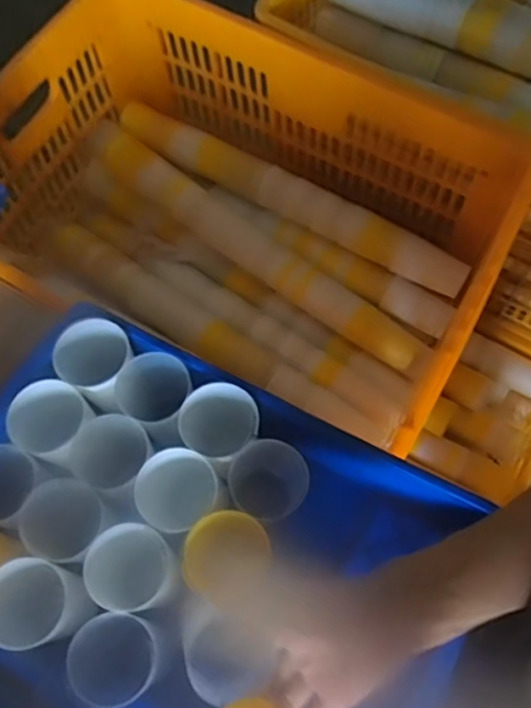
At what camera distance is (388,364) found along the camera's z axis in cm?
91.4

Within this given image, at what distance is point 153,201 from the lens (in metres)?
0.956

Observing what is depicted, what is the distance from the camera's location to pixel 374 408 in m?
0.852

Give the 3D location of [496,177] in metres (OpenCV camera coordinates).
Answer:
(0.288, -0.219, 0.775)

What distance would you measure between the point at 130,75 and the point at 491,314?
683 mm

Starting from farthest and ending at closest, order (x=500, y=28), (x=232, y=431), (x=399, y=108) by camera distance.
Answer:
1. (x=500, y=28)
2. (x=399, y=108)
3. (x=232, y=431)

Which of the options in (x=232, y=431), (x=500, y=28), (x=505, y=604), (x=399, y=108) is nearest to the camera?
(x=505, y=604)

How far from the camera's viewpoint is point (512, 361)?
1033mm

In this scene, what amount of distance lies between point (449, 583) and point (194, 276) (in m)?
0.656

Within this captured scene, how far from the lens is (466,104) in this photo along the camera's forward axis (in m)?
0.792

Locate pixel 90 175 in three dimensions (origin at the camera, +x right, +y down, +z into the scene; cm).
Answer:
(-26.7, -27.0, 97.1)

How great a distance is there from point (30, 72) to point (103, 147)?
0.155 metres

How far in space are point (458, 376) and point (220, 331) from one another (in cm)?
43.4

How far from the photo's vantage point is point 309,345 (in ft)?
2.968

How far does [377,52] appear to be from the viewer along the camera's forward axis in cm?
93.1

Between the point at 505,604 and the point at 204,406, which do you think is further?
the point at 204,406

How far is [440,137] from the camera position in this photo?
77.5 cm

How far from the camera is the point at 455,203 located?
34.05 inches

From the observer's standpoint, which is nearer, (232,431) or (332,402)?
(232,431)

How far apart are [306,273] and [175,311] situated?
0.202m

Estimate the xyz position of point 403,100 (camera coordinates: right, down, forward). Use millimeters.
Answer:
(168, -307, 766)

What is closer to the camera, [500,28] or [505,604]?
[505,604]

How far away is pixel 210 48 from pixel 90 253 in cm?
32.8
